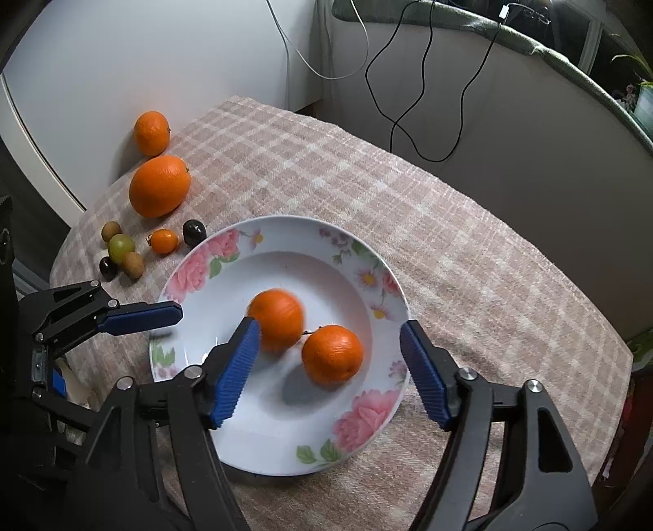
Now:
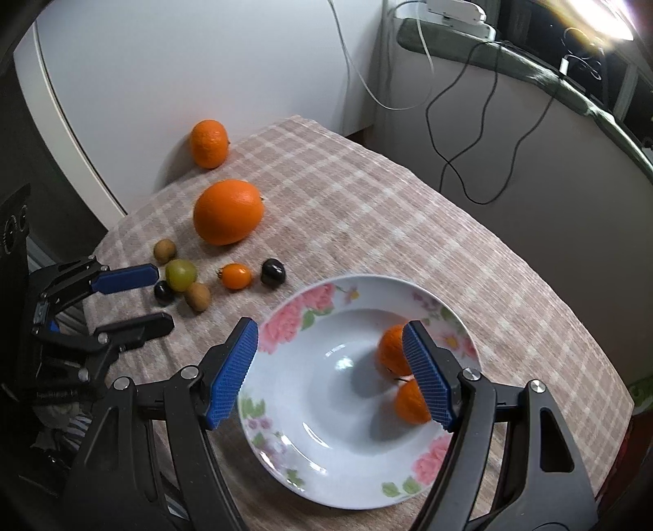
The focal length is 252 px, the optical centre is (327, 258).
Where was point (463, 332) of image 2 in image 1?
[381, 267]
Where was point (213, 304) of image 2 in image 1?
[146, 271]
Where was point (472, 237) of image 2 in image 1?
[404, 178]
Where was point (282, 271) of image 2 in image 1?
[202, 230]
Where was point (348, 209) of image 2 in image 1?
[270, 167]
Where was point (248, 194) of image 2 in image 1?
[174, 166]
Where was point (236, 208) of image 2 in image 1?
[161, 179]
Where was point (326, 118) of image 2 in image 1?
[269, 96]
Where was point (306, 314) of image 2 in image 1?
[213, 262]
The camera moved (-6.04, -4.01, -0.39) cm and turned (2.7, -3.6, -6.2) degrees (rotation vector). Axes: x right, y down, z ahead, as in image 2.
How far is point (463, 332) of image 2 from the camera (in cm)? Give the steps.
In image 1: (381, 267)
Lens distortion: too large to triangulate
Depth ~ 16.9 cm
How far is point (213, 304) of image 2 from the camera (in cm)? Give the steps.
In image 1: (146, 271)
Lens distortion: too large to triangulate
Depth ~ 21.8 cm
